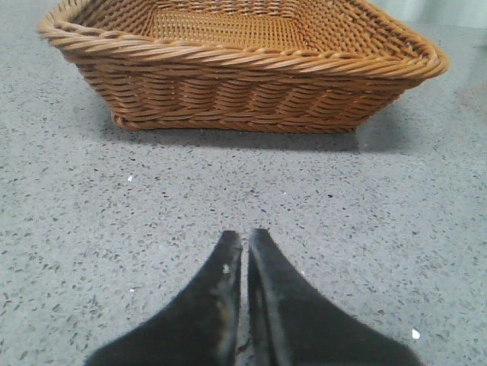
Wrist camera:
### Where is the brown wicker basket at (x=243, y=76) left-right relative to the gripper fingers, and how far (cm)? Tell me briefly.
About 0.2 centimetres right, I think.

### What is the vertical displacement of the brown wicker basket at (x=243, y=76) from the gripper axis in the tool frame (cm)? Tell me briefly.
It's 4.6 centimetres up.

